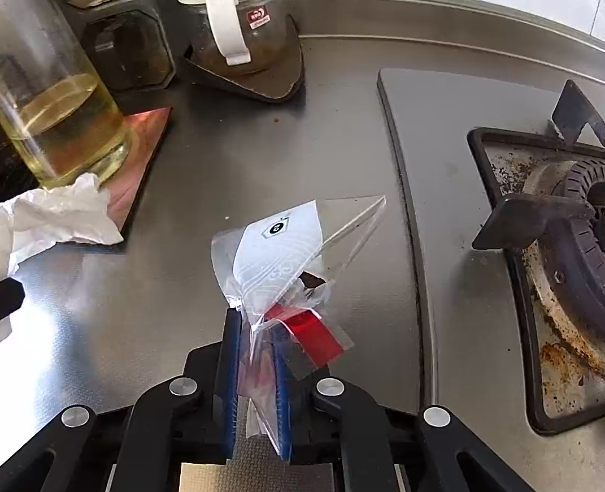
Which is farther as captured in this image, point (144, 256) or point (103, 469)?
point (144, 256)

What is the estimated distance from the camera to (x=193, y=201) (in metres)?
0.202

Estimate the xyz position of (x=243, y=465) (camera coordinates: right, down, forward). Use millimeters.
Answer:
(-22, 95, 128)

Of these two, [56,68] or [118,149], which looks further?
[118,149]

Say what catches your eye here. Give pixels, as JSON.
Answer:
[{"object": "clear plastic wrapper", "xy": [281, 254]}]

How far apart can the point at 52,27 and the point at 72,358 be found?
18.5cm

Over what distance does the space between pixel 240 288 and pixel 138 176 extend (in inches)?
5.63

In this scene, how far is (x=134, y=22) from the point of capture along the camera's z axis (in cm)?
21.2

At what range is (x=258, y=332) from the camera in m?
0.105

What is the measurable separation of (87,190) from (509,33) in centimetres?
41.9

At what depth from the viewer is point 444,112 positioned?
8.88 inches

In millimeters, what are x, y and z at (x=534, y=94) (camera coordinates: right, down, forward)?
(221, -134, 247)

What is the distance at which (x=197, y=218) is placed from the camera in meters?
0.195

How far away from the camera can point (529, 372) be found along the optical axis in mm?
132

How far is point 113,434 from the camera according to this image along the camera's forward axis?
2.48 inches

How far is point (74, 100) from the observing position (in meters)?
0.158

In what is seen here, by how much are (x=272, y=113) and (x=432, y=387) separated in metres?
0.207

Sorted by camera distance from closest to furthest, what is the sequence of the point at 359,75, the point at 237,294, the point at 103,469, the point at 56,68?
the point at 103,469 < the point at 237,294 < the point at 56,68 < the point at 359,75
